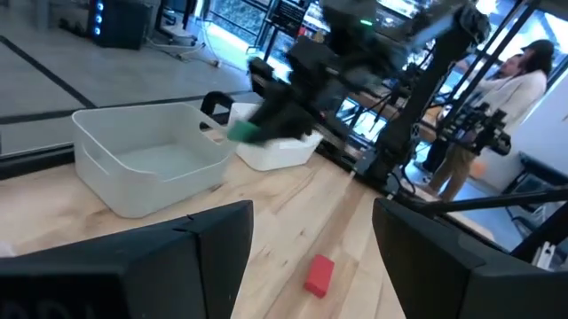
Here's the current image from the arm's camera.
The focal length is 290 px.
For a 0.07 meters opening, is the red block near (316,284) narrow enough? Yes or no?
yes
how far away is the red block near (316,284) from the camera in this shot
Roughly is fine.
0.37 meters
